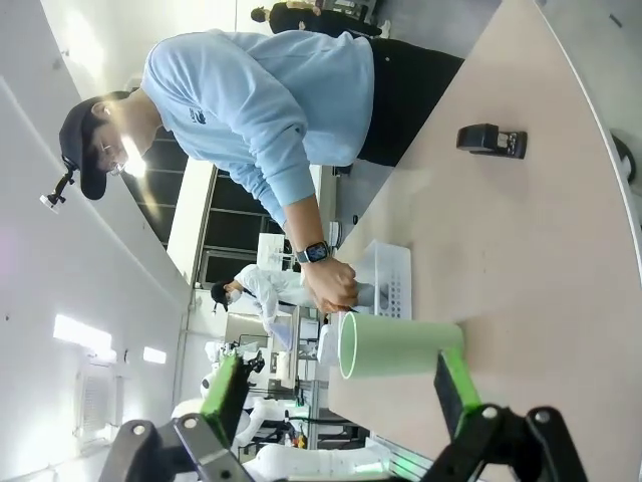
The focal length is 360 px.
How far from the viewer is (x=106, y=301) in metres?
2.85

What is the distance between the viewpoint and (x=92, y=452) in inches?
87.39

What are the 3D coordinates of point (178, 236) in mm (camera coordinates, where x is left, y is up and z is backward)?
(2219, 221, -5346)

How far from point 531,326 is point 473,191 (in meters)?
0.22

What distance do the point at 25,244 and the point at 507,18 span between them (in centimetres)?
245.5

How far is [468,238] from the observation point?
0.48 metres

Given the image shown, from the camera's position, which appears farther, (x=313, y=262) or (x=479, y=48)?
(x=313, y=262)

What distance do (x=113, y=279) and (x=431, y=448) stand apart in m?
3.28

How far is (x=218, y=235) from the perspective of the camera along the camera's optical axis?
5878 millimetres

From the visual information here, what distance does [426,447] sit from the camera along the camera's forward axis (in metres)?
0.50

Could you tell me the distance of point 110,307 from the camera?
2938mm

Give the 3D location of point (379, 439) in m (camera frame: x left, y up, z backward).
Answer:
(-0.188, -0.608, -1.059)

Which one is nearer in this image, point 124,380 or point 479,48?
point 479,48

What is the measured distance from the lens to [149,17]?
2806 millimetres

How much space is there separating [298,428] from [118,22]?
4.01 m

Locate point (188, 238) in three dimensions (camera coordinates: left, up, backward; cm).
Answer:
(206.7, 19.0, -539.4)

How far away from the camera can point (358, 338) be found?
0.42m

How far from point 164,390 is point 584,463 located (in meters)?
5.04

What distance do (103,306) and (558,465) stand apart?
339.0 cm

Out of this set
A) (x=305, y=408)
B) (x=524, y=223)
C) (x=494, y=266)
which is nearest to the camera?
(x=524, y=223)

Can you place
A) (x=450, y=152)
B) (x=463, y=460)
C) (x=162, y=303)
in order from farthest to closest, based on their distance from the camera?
(x=162, y=303)
(x=450, y=152)
(x=463, y=460)

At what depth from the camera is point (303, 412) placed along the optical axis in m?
2.40

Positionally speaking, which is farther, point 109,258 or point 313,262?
point 109,258
